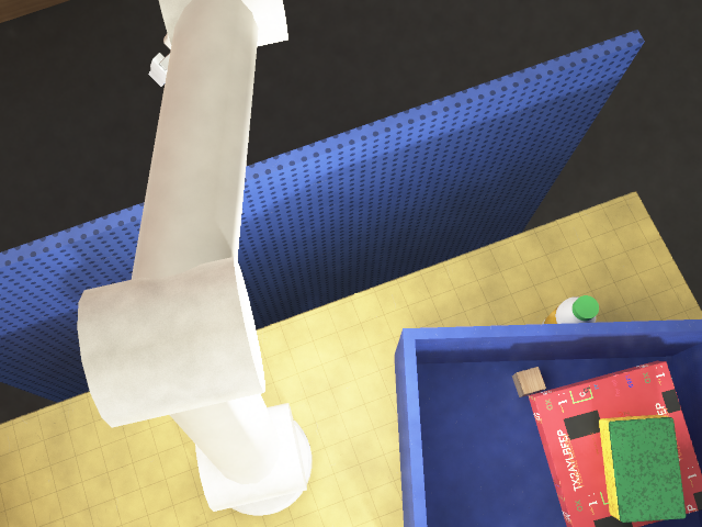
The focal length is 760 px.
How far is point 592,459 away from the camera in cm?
91.7

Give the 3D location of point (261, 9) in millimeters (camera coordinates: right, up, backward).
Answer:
(-87, 247, -732)

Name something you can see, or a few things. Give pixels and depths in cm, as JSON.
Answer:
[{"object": "block", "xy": [529, 382], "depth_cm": 103.9}, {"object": "sponge", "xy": [642, 468], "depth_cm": 87.8}]

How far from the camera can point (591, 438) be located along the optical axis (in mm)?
919

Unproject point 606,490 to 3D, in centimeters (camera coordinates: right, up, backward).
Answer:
(30.1, -26.8, -91.4)

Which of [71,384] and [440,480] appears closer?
[440,480]

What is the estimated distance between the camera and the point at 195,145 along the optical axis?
621 mm

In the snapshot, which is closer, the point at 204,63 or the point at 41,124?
the point at 204,63

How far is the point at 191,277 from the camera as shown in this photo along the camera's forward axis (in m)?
0.55

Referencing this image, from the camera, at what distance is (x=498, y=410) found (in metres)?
1.06

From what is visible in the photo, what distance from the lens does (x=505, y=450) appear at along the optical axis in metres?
1.04

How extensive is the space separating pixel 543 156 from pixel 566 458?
570mm

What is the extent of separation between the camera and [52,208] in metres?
1.86

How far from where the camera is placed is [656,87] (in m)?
1.97

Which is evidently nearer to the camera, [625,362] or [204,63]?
[204,63]

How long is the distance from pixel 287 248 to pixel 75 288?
1.143 feet

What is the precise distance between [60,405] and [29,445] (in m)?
0.07

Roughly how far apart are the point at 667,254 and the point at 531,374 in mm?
288
